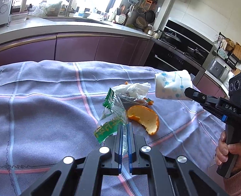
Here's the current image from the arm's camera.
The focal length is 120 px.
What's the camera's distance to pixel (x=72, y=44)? 57.5cm.
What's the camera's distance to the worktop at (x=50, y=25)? 38.7cm.
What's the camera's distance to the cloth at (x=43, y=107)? 18.1cm.
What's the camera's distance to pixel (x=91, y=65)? 34.6cm.
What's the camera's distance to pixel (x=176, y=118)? 31.1cm.
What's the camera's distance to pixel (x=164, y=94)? 22.4cm.
